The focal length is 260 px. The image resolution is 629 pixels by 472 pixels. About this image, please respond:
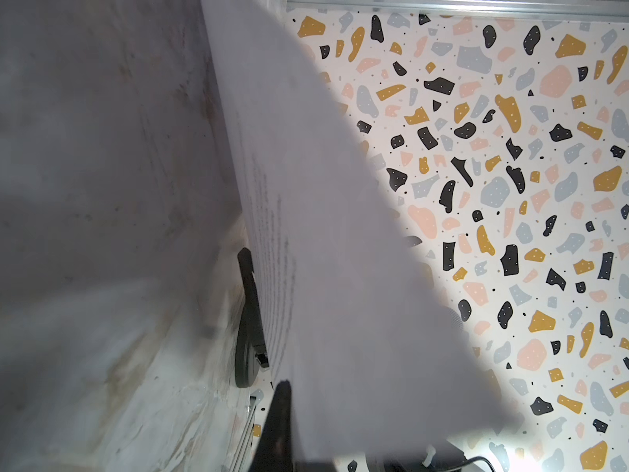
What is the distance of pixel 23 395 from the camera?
0.197 feet

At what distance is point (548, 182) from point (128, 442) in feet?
2.406

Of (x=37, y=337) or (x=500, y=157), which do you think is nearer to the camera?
(x=37, y=337)

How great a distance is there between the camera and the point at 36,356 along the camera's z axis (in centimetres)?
6.3

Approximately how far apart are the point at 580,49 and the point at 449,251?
0.443 metres

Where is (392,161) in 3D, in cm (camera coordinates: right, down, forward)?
(14.9, -13.3, 53.1)

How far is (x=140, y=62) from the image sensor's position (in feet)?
0.322

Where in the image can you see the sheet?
(331, 286)

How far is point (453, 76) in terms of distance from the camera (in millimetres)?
551

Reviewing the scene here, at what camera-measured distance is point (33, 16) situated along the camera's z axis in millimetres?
59

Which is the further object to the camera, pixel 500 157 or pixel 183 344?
pixel 500 157

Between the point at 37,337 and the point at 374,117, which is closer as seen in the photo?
the point at 37,337

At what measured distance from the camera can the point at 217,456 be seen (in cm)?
23.6

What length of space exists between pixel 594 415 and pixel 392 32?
0.806m

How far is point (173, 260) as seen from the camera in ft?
0.436

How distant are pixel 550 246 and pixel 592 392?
11.05 inches

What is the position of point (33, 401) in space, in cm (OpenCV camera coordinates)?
(-7.5, 4.1, 6.2)

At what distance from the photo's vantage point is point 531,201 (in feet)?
1.838
